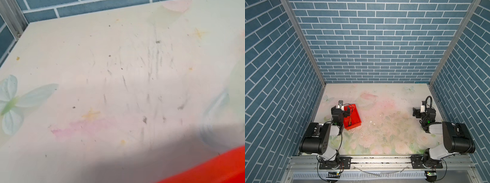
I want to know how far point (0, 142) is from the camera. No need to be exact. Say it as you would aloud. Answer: two hundred forty-three millimetres
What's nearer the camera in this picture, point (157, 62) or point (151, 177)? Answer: point (151, 177)
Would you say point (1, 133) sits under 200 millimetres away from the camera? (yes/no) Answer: no
